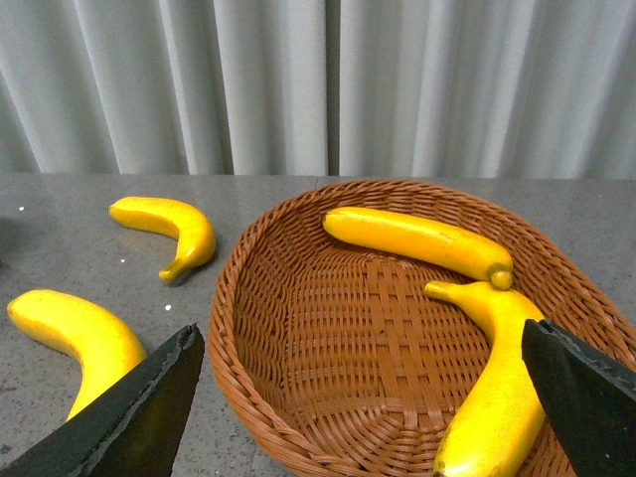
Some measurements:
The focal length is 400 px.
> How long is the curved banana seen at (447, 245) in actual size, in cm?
17.7 centimeters
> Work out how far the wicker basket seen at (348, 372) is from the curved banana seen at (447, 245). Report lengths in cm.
15.1 centimeters
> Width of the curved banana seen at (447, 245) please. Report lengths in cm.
3.9 centimeters
